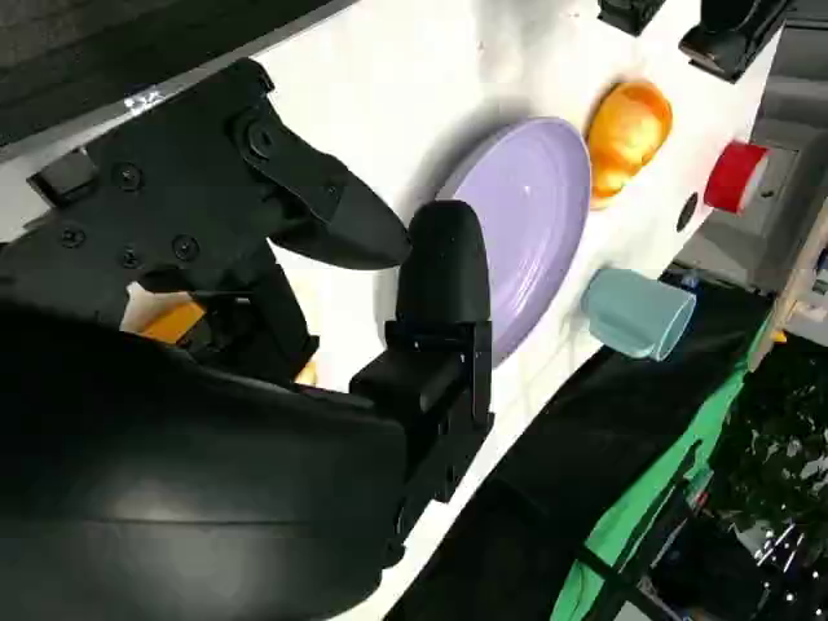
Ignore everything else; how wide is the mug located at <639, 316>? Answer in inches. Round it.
4 in, roughly.
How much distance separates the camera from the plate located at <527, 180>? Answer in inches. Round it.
Estimated at 14 in.
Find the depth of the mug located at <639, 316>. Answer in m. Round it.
It's roughly 0.51 m from the lens.
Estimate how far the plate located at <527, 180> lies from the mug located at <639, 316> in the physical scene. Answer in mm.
My estimate is 231 mm.
